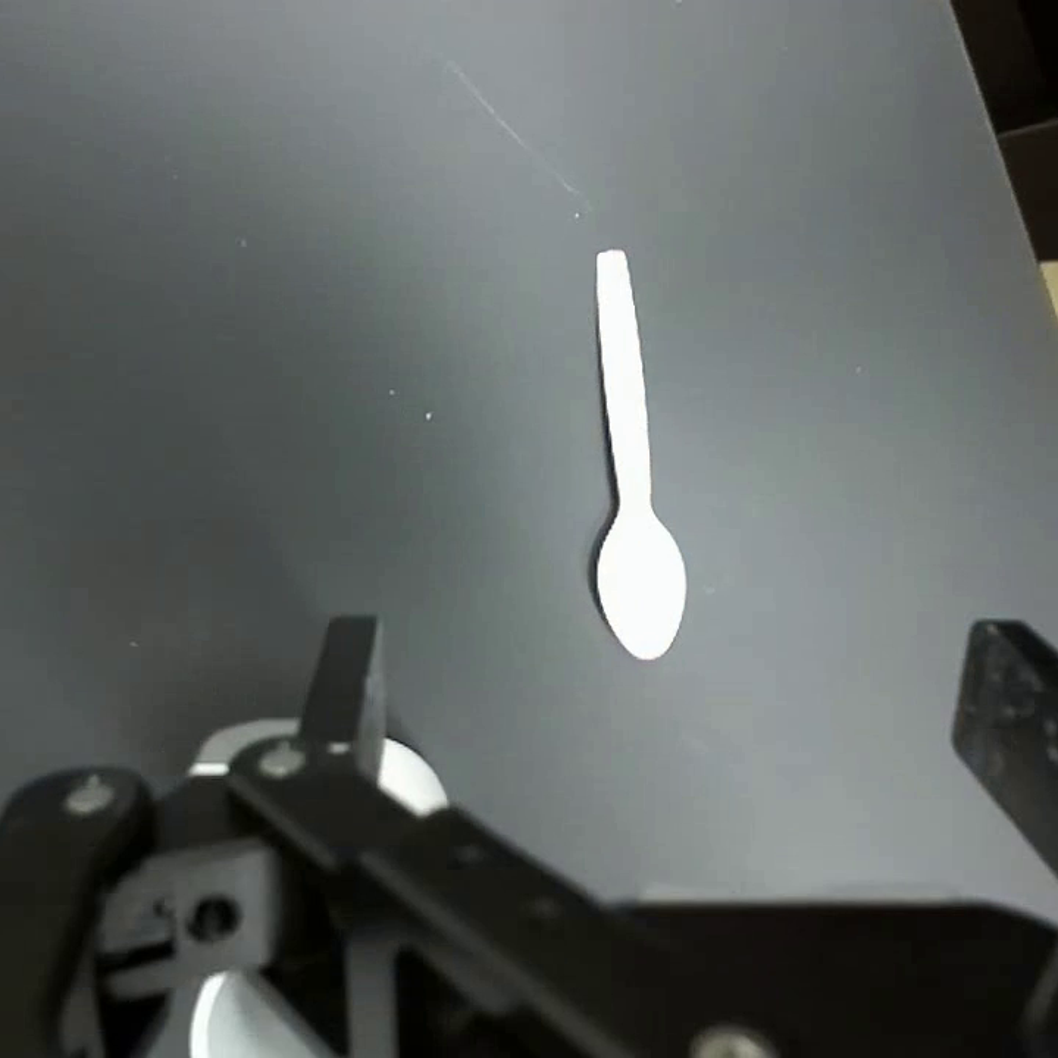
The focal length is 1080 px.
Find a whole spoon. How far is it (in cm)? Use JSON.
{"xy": [629, 470], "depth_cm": 39.0}
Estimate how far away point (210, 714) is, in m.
0.404
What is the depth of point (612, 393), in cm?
38.5
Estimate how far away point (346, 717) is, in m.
0.127
